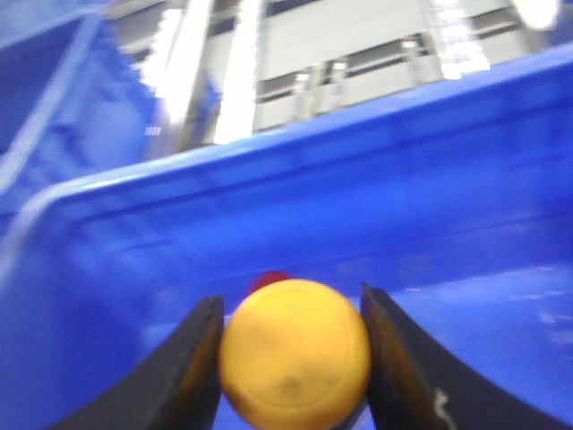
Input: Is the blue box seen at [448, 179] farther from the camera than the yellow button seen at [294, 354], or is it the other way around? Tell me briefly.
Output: It would be the blue box.
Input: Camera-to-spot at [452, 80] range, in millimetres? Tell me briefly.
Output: I'd estimate 272 mm.
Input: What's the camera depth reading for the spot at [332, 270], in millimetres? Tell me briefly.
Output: Maybe 402 mm.
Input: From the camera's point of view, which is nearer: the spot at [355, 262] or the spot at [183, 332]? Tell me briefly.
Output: Closer: the spot at [183, 332]
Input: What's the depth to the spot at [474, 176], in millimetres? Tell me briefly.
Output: Its depth is about 321 mm.
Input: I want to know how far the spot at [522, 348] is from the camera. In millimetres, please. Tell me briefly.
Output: 319 mm, roughly.
